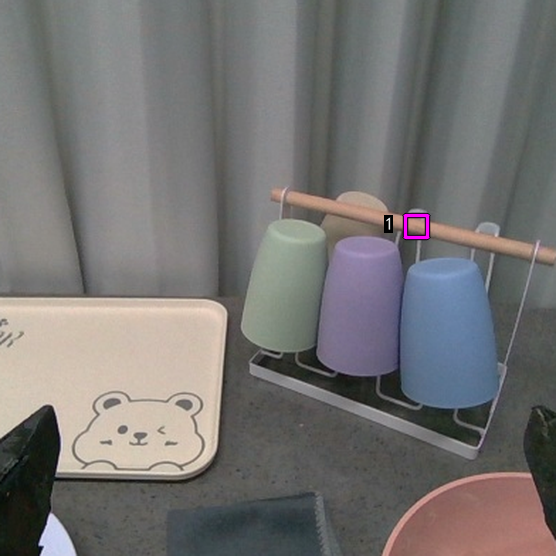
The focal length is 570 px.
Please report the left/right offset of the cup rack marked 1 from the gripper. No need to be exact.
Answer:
right by 6 inches
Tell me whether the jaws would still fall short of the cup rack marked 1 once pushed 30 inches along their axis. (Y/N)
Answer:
N
